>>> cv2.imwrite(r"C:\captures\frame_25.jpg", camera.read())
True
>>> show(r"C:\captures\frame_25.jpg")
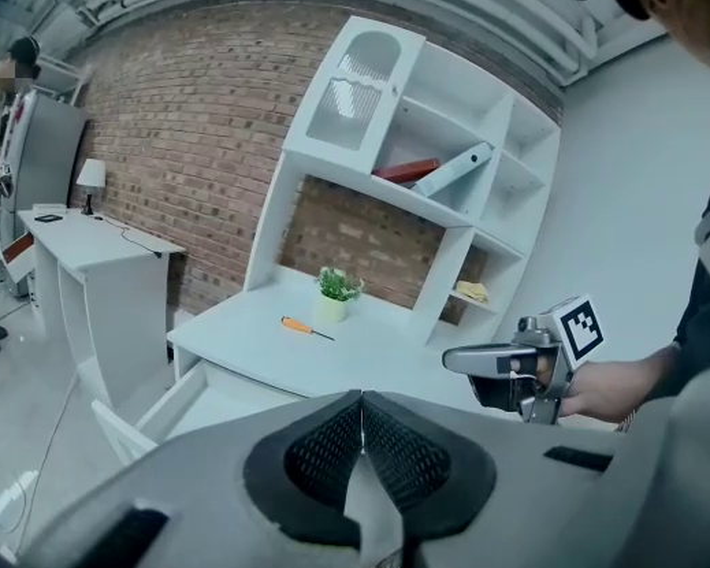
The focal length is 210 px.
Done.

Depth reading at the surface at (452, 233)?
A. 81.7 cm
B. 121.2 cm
A. 81.7 cm
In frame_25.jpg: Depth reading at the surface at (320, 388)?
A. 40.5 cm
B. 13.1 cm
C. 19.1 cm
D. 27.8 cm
A. 40.5 cm
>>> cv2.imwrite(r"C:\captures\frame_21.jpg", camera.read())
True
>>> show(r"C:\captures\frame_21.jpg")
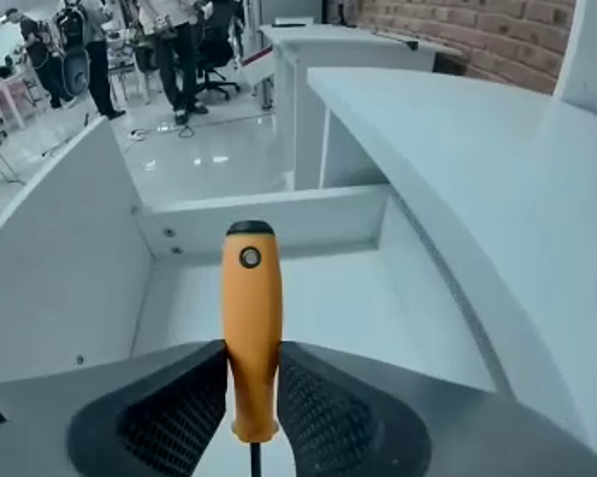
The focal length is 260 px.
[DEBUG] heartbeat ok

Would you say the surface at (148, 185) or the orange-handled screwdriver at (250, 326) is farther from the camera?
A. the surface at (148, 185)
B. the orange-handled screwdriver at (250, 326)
A. the surface at (148, 185)
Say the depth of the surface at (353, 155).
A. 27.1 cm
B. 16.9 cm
A. 27.1 cm
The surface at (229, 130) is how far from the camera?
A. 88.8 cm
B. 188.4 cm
B. 188.4 cm
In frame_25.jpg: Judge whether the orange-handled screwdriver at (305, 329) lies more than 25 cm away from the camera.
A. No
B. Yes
B. Yes
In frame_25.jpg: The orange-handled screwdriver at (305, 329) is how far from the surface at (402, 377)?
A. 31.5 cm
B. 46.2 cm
A. 31.5 cm
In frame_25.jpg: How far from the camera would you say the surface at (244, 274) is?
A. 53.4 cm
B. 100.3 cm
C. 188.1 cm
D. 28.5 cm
B. 100.3 cm
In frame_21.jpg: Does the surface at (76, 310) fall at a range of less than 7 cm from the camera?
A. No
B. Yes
A. No
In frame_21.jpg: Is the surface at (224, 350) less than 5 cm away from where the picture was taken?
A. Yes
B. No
B. No
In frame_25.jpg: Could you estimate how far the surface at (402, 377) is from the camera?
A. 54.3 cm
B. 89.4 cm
A. 54.3 cm
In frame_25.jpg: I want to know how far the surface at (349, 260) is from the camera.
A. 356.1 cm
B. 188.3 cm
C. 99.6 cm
C. 99.6 cm
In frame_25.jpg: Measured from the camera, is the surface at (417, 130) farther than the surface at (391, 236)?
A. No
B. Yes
A. No
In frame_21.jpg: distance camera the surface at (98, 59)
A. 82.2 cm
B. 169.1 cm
B. 169.1 cm
